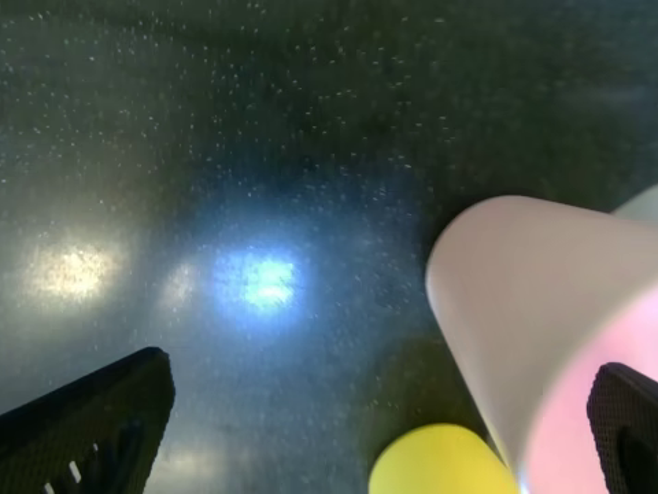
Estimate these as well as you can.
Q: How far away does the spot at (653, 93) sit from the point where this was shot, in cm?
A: About 15.0 centimetres from the camera.
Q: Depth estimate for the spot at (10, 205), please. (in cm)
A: Roughly 12.1 centimetres from the viewpoint.
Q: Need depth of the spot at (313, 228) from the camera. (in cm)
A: Roughly 14.1 centimetres.
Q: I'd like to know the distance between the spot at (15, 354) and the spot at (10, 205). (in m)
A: roughly 0.046 metres
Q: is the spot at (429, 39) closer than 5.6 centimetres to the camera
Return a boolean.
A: False
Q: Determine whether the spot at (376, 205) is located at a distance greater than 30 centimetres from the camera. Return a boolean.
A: False
